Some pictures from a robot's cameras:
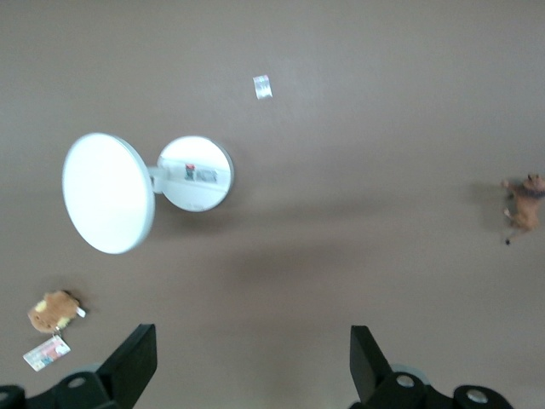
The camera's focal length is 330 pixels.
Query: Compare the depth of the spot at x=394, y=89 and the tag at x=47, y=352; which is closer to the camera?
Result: the spot at x=394, y=89
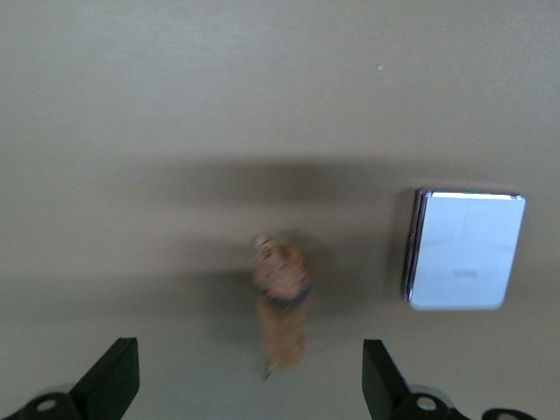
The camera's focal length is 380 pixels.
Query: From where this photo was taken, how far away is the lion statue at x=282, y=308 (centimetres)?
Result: 23.1 cm
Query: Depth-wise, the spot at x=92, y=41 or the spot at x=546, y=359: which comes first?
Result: the spot at x=92, y=41
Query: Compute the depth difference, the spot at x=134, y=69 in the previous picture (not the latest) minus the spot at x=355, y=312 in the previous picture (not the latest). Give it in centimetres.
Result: -8.2 cm
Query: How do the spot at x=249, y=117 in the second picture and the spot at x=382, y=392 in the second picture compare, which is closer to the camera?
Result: the spot at x=382, y=392 in the second picture
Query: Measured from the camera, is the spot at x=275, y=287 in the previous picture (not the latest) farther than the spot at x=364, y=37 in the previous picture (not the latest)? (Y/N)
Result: Y
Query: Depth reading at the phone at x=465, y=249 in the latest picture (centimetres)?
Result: 26.6 cm
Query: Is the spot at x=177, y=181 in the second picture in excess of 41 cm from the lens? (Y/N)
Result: N
